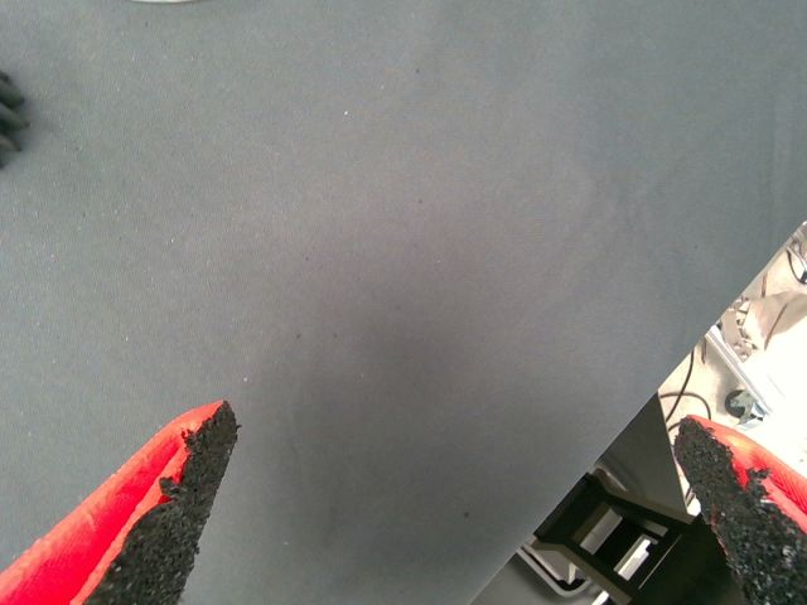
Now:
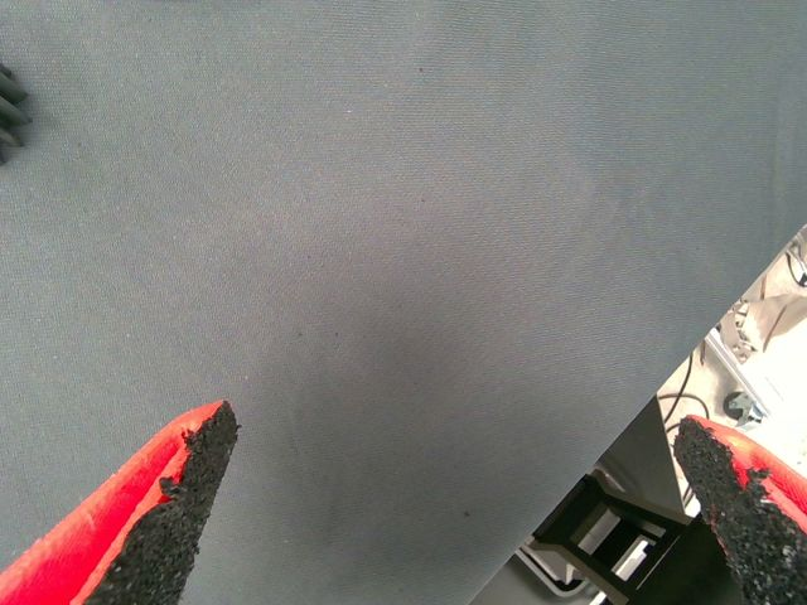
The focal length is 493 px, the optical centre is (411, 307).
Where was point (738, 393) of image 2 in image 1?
[739, 392]
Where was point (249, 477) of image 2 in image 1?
[248, 479]
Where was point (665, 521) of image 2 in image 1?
[667, 519]
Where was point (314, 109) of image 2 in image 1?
[311, 110]
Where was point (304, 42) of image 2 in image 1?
[301, 44]
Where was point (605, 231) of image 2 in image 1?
[604, 230]
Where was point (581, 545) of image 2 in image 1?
[584, 544]
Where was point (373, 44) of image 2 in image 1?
[370, 46]
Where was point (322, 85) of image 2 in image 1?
[318, 86]
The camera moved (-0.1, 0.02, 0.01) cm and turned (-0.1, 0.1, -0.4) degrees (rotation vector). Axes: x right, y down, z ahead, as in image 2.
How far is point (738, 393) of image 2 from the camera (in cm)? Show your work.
Same point in image 1: (739, 392)
Lens distortion: small
Corrected for the turn = (739, 392) rotated by (0.1, -0.1, 0.4) degrees = (737, 393)
Shift in x = 737 - 738 = -1 px, too small to triangulate
Estimated depth ~ 117.1 cm
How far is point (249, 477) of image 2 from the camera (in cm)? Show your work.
Same point in image 1: (248, 479)
Lens distortion: small
Corrected for the turn = (248, 479) rotated by (0.1, -0.1, 0.4) degrees = (246, 477)
Shift in x = 246 - 249 = -3 px, too small to triangulate
Estimated depth ~ 17.5 cm
